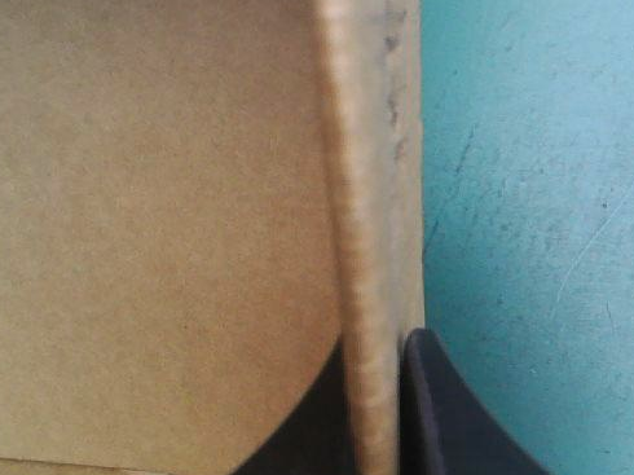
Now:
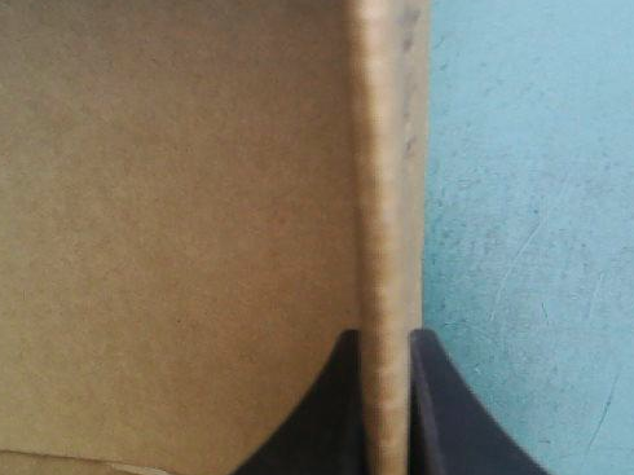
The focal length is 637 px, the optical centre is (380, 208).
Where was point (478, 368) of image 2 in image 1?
[533, 370]
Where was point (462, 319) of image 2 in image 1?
[518, 317]
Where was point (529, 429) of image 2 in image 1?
[587, 438]
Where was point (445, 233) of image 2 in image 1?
[504, 226]
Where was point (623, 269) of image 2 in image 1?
out of view
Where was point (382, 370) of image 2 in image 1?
moved
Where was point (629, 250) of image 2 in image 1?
out of view
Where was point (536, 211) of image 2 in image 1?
[603, 205]
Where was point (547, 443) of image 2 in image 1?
[606, 454]
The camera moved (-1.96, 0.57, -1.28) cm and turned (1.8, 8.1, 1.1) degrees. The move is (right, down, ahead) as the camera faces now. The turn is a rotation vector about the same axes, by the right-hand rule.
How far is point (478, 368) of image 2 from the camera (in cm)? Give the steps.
Match in image 1: (533, 370)
Lens distortion: small
Without the rotation = (533, 370) rotated by (-1.8, -8.1, -1.1) degrees = (444, 385)
Shift in x = 444 - 478 = -34 px
Pixels from centre = 444 - 380 = 64 px
Depth = (focal length * move right - pixels from centre * move ahead) / shift = (637 * (-1.96) - 64 * (-1.28)) / (-34) = (-1248.52 - (-81.92)) / (-34) = -1166.6 / (-34) = 34.3 cm
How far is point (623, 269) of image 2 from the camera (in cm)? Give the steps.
Match in image 1: out of view, so can't triangulate
Depth by eye ≈ 34.9 cm
